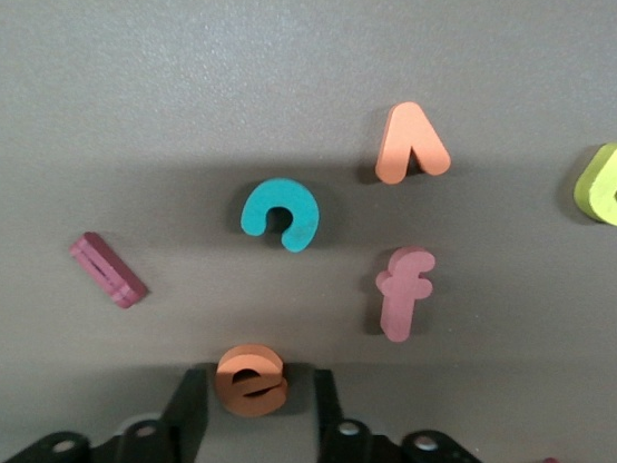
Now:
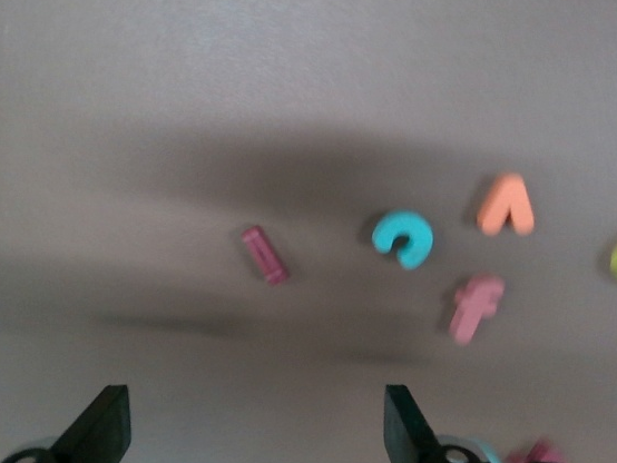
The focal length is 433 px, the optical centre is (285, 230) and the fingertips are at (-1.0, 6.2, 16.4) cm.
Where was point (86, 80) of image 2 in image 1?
out of view
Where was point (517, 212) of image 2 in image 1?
[423, 149]
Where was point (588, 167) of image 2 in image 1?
[507, 71]
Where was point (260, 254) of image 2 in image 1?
[96, 268]
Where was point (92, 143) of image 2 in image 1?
out of view
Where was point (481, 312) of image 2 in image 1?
[413, 294]
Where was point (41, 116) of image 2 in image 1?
out of view
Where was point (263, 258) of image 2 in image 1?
[102, 272]
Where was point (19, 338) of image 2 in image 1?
out of view
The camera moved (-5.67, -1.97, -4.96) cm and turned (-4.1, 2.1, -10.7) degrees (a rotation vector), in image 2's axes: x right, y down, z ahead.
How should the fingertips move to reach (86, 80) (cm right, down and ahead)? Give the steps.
In image 1: out of view, so can't triangulate
Depth by eye ≈ 17.3 cm
Right of the camera = (x - centre x) * depth / focal length = (86 - 285) * 17.3 / 433 = -8.0 cm
Down from the camera = (y - centre y) * depth / focal length = (80 - 230) * 17.3 / 433 = -6.0 cm
From the fingertips = (right, down, depth) - fingertips = (-8.0, -6.0, 17.3) - (-1.0, 6.2, 16.4) = (-7.0, -12.2, 0.9) cm
Between the fingers? no
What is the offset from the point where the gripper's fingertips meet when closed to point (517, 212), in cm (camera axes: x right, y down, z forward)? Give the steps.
In image 1: (423, 149)
Lens distortion: small
Corrected for the turn = (423, 149) rotated by (4.1, -2.1, 10.7) degrees = (423, 144)
Shift in x = 423 - 517 = -94 px
Pixels from centre = 423 - 285 = 138 px
Depth = (focal length * move right - pixels from centre * move ahead) / shift = (433 * (-5.67) - 138 * (-4.96)) / (-94) = (-2455.11 - (-684.48)) / (-94) = -1770.63 / (-94) = 18.8 cm
Right of the camera = (x - centre x) * depth / focal length = (517 - 285) * 18.8 / 433 = 10.1 cm
Down from the camera = (y - centre y) * depth / focal length = (212 - 230) * 18.8 / 433 = -0.8 cm
From the fingertips = (right, down, depth) - fingertips = (10.1, -0.8, 18.8) - (-1.0, 6.2, 16.4) = (11.1, -7.0, 2.4) cm
Between the fingers? no
